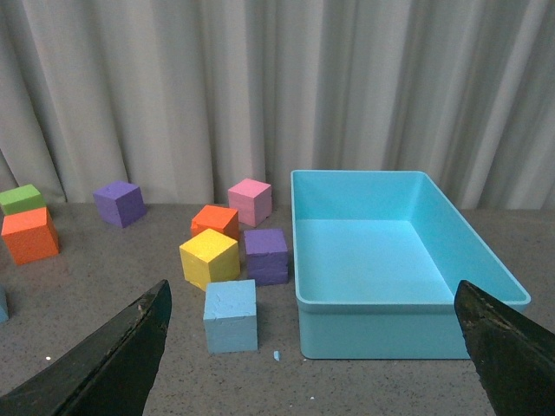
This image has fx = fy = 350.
Q1. is the turquoise bin at pixel (384, 247) thinner than 4in across
A1. No.

Q2. Depth estimate for the turquoise bin at pixel (384, 247), please. A rough figure will do. Tell me briefly.
A2. Seen from the camera, the turquoise bin at pixel (384, 247) lies at a depth of 23in.

